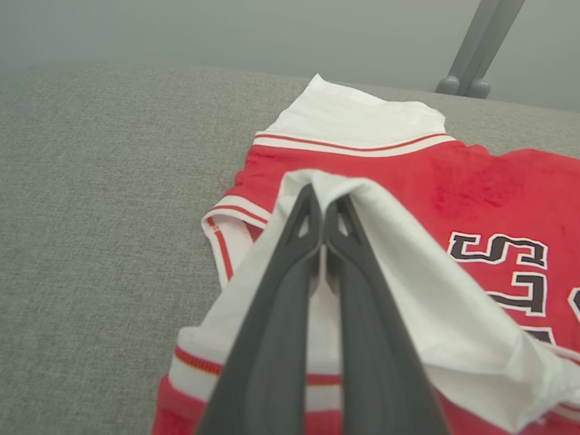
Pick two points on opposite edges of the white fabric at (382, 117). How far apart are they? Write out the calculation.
Actual span ≈ 13.4 cm
Edges: (291, 104), (444, 126)
Span in the image = √((444 − 291)² + (126 − 104)²) = 155 px
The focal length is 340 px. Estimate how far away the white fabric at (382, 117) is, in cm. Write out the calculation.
Depth = focal length × actual span ÷ span in the image = 340 × 13.4 ÷ 155 = 29.4 cm
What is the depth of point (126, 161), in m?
0.234
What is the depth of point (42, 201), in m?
0.207
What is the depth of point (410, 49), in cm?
60.6
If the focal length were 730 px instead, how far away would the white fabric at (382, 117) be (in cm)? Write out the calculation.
Depth = focal length × actual span ÷ span in the image = 730 × 13.4 ÷ 155 = 63.1 cm
